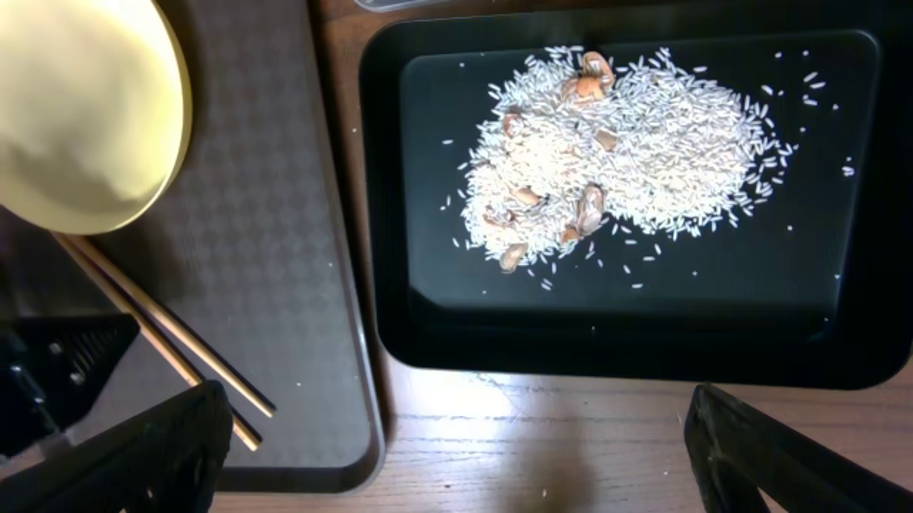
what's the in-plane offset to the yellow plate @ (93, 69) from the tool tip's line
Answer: Left by 234 millimeters, then up by 57 millimeters.
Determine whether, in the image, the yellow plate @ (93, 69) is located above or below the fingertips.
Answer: Above.
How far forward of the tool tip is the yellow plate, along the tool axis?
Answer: Approximately 245 millimeters.
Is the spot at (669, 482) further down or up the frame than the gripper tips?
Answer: Down.
